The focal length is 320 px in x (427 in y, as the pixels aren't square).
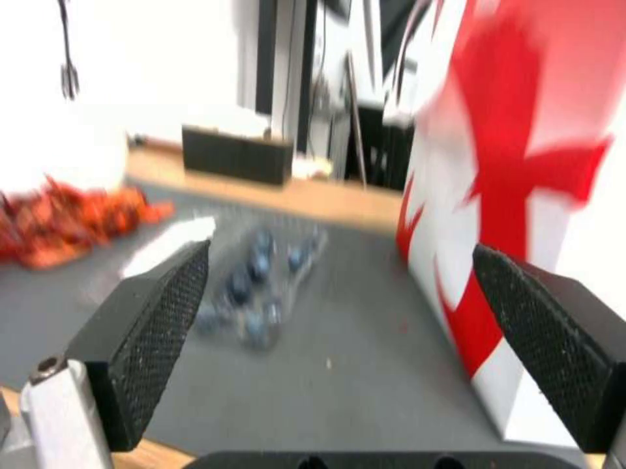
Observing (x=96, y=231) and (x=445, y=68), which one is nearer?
(x=445, y=68)

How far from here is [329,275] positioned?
1.295 feet

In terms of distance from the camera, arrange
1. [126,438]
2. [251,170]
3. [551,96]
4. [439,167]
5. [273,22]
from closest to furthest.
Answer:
[126,438]
[551,96]
[439,167]
[251,170]
[273,22]

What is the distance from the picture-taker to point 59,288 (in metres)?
0.304

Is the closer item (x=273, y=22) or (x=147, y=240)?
(x=147, y=240)

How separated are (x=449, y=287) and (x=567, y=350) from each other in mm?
224

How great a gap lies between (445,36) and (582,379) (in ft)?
0.685

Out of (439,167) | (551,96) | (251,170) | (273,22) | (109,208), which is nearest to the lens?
(551,96)

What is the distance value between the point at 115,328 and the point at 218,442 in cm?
15.3

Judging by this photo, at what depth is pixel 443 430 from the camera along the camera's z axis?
22.6 centimetres

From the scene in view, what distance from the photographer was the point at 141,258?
36.9cm

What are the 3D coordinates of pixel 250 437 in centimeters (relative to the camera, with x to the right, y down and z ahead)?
(-4.1, 9.7, 20.5)

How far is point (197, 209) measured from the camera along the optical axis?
20.46 inches

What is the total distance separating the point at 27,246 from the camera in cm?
32.6

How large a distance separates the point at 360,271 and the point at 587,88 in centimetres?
27.6

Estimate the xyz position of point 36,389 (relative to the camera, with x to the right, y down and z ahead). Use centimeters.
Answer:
(-5.1, 2.1, 5.8)

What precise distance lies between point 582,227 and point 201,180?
0.633 m

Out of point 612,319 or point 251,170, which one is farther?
point 251,170

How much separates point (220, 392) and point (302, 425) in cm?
6.3

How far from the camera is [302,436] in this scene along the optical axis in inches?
8.27

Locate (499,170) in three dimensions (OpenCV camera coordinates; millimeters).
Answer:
(136, -37, 230)

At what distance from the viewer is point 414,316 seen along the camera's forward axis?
1.122 feet

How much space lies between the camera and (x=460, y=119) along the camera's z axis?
27.6 centimetres
